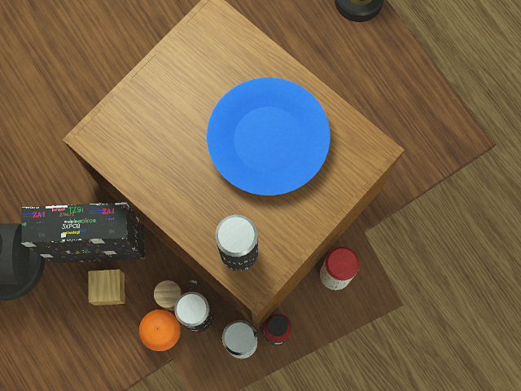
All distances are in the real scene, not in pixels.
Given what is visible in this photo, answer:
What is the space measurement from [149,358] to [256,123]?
452 millimetres

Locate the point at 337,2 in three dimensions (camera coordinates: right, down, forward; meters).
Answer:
(0.139, -0.348, 1.496)

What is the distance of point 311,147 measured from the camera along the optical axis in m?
1.183

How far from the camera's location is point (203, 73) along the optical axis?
122.1 centimetres

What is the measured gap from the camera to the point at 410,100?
1480mm

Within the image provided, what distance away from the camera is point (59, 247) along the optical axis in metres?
1.270

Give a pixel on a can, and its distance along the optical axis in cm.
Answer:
(237,242), 102.6 cm

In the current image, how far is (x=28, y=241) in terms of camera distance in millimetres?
1224

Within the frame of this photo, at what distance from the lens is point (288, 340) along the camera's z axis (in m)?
1.383

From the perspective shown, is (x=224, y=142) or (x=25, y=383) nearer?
(x=224, y=142)

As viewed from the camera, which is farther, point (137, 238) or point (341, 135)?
point (137, 238)

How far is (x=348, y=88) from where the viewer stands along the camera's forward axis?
4.874ft

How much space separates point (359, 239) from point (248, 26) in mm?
420

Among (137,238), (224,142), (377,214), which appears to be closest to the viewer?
(224,142)

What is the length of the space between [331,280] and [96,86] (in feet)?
1.820

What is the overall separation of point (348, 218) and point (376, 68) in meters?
0.364

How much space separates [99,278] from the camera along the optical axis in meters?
1.357

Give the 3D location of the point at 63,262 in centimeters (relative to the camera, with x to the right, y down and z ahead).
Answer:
(-33.6, 11.5, 141.3)
